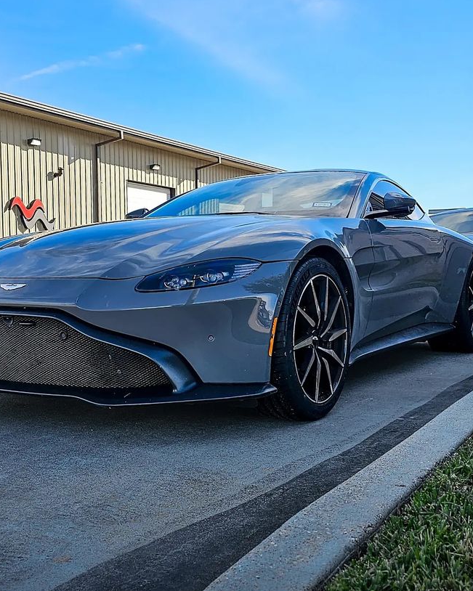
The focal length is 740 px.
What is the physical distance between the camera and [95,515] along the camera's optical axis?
218 centimetres

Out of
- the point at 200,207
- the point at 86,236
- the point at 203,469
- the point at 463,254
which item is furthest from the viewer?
the point at 463,254

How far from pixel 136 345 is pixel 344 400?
140 centimetres

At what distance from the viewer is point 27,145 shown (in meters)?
20.7

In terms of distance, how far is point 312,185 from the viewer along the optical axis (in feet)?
14.4

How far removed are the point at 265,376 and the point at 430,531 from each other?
53.5 inches

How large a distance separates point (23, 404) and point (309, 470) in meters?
1.69

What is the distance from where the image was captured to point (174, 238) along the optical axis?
3268 mm

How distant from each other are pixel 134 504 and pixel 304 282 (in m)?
1.37

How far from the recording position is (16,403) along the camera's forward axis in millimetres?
3687

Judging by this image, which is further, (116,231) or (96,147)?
(96,147)

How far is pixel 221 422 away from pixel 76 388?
2.32ft

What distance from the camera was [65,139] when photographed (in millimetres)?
21953

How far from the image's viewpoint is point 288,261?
317cm

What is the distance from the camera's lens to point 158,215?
4376mm

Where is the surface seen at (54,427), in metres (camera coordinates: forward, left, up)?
(3.19, 0.79, -0.57)

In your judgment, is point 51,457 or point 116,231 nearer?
point 51,457

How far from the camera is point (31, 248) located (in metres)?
3.42

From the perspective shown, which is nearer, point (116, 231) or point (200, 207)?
point (116, 231)

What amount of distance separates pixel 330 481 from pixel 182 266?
3.46ft

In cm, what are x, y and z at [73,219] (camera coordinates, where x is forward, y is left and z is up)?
(2214, 490, 229)

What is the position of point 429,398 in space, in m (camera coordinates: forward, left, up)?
(3.88, -1.01, -0.54)

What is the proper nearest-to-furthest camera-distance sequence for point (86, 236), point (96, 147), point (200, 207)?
point (86, 236) → point (200, 207) → point (96, 147)
